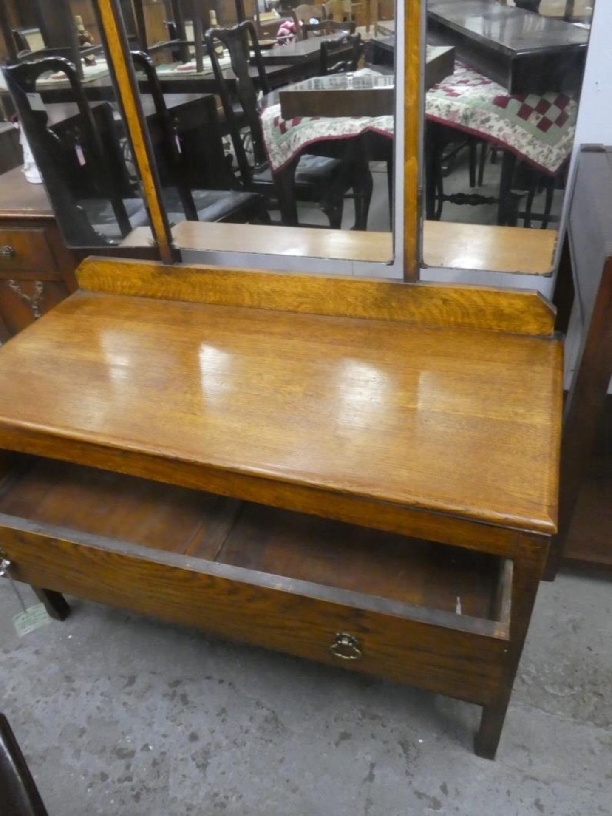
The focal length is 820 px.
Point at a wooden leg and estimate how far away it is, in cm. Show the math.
Location: (515, 645)
Opposite edges: (484, 758), (539, 542)
Size in the image = sqrt((539 - 484)^2 + (758 - 542)^2) = 223 px
Physical size: about 42.0 cm
Distance = focal length * physical size / size in the image = 820 * 42.0 / 223 = 154.4 cm
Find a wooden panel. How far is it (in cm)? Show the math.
Location: (325, 294)
Opposite edges: (77, 274), (553, 316)
Size in the image = sqrt((553 - 77)^2 + (316 - 274)^2) = 478 px
Physical size: about 113.2 cm
Distance = focal length * physical size / size in the image = 820 * 113.2 / 478 = 194.2 cm
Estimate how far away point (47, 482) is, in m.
2.053
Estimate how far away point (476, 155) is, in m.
1.872
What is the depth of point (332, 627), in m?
1.675
